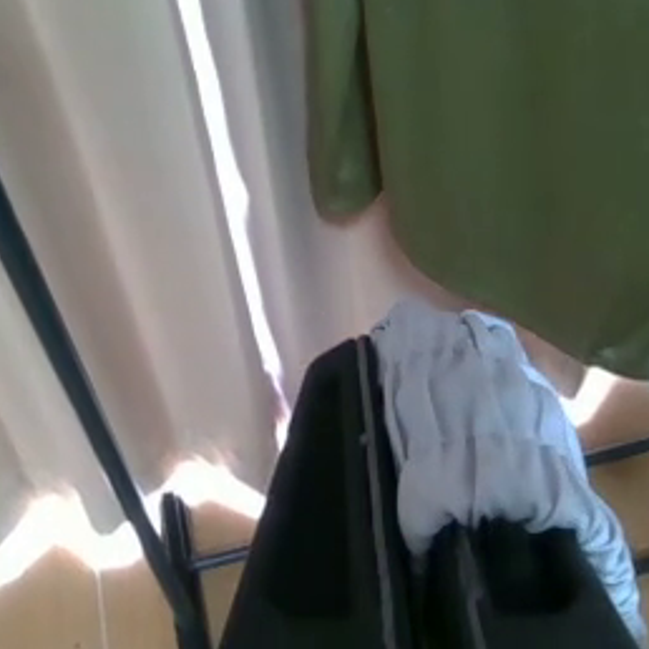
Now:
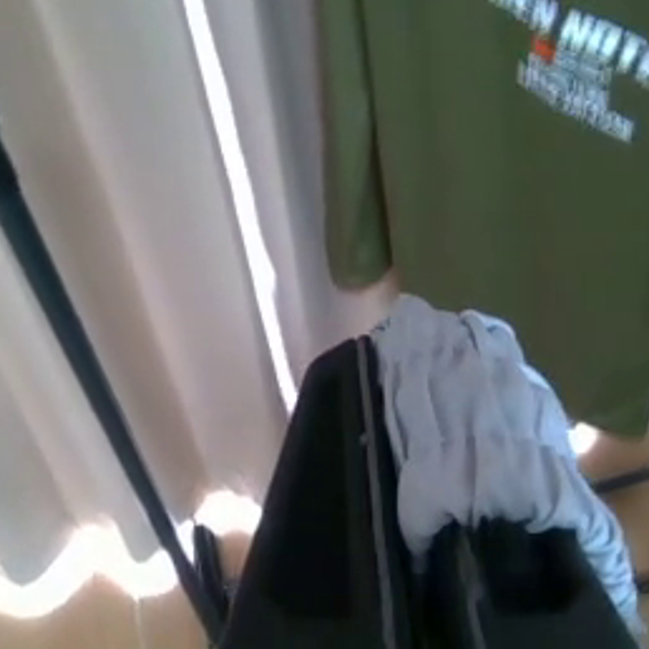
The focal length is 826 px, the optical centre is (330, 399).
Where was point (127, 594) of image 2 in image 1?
[87, 568]
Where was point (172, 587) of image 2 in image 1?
[136, 560]
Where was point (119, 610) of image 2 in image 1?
[79, 584]
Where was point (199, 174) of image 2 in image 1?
[160, 62]
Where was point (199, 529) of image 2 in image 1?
[168, 498]
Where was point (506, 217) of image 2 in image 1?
[506, 112]
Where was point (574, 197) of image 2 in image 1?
[585, 77]
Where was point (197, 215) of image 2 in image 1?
[158, 113]
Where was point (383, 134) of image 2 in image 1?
[368, 23]
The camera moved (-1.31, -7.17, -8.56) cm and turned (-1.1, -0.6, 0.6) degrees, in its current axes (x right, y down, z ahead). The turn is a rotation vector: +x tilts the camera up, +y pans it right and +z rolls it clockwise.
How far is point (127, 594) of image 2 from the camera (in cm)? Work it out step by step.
Same point in image 1: (87, 568)
Lens distortion: small
Without the rotation = (87, 568) rotated by (1.1, 0.6, -0.6) degrees = (99, 554)
Shift in y = 554 - 594 = -40 px
Pixels from centre = 554 - 399 = 155 px
Depth = (focal length * move down - pixels from centre * move ahead) / shift = (826 * (-7.17) - 155 * (-8.56)) / (-40) = (-5922.42 - (-1326.8)) / (-40) = -4595.62 / (-40) = 114.9 cm
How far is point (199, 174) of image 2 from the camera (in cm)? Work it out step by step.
Same point in image 1: (160, 62)
Lens distortion: small
Without the rotation = (160, 62) rotated by (1.1, 0.6, -0.6) degrees = (164, 46)
Shift in y = 46 - 174 = -128 px
Pixels from centre = 46 - 399 = -353 px
Depth = (focal length * move down - pixels from centre * move ahead) / shift = (826 * (-7.17) - (-353) * (-8.56)) / (-128) = (-5922.42 - 3021.68) / (-128) = -8944.1 / (-128) = 69.9 cm
